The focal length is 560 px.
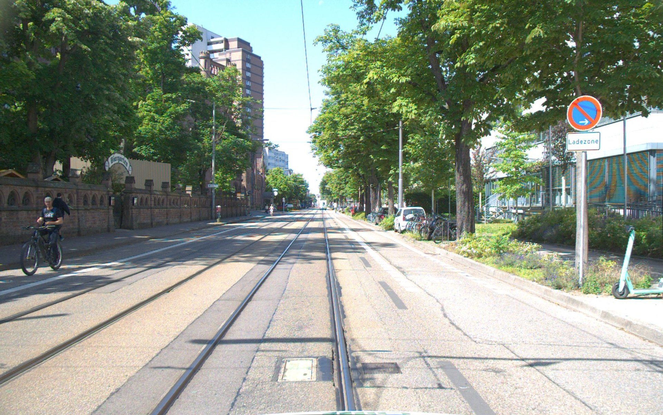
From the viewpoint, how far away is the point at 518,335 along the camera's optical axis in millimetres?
6784

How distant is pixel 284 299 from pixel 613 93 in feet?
27.2

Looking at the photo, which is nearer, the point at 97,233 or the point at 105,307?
the point at 105,307

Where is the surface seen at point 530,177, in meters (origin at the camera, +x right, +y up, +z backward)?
(12.34, 1.63, -35.59)

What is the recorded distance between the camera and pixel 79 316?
312 inches

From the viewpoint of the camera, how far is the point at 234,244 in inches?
884

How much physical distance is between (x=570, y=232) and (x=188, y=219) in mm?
31623

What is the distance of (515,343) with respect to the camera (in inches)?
254

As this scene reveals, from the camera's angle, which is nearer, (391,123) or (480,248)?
(480,248)

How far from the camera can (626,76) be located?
10526 mm

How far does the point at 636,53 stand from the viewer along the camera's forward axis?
11.0 m

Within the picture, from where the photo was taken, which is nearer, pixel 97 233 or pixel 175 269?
pixel 175 269

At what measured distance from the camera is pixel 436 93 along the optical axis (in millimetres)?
21362

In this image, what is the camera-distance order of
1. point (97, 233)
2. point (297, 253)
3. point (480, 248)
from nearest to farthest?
point (480, 248)
point (297, 253)
point (97, 233)

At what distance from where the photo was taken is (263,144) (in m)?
63.3

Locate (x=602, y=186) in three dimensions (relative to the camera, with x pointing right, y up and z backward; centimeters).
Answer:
(1475, 95, -3102)

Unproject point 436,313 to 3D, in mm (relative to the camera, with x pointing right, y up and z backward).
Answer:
(1467, -1523, -8170)

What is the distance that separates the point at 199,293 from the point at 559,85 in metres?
8.67

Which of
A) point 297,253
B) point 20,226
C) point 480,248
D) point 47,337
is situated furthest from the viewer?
point 20,226

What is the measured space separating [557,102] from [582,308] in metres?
5.06

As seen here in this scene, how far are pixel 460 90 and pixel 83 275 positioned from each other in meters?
12.4

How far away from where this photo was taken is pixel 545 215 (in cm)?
2502

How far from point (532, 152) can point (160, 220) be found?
1055 inches
